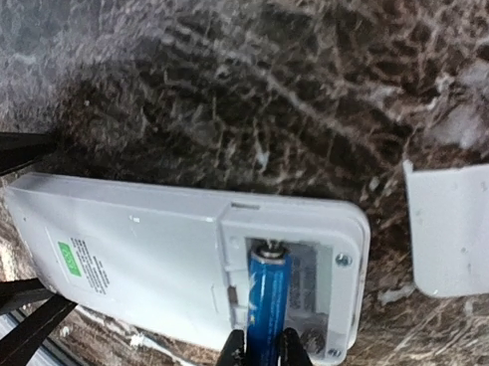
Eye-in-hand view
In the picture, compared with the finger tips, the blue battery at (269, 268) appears higher.
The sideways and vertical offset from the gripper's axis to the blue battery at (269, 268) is 0 centimeters right and 3 centimeters up.
